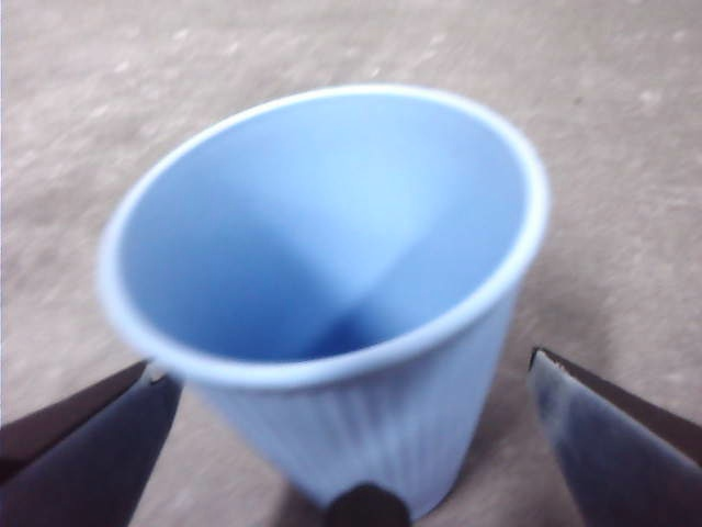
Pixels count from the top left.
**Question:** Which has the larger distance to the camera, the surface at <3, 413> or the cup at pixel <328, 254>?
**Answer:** The surface at <3, 413>.

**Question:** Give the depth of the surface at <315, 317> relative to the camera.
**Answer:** Roughly 16.3 centimeters.

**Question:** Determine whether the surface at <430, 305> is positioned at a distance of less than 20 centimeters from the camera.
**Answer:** Yes.

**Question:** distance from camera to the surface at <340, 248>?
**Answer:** Roughly 14.8 centimeters.

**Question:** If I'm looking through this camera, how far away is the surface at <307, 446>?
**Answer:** Roughly 8.9 centimeters.

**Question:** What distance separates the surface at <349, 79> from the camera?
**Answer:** Roughly 36.5 centimeters.

